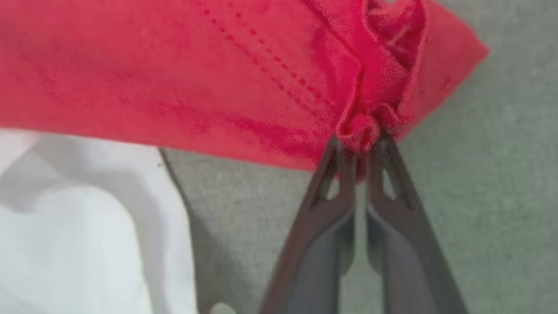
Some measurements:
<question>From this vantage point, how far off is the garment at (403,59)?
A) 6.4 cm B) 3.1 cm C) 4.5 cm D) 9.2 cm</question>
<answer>D</answer>
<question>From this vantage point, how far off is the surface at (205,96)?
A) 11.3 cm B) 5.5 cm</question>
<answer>A</answer>
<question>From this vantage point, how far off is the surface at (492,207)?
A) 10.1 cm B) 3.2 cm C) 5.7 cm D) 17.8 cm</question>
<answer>A</answer>
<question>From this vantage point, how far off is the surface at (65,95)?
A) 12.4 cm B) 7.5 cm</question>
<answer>A</answer>
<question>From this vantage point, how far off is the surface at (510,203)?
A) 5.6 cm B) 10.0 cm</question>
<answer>B</answer>
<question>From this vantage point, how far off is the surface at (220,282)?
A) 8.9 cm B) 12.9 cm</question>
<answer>B</answer>
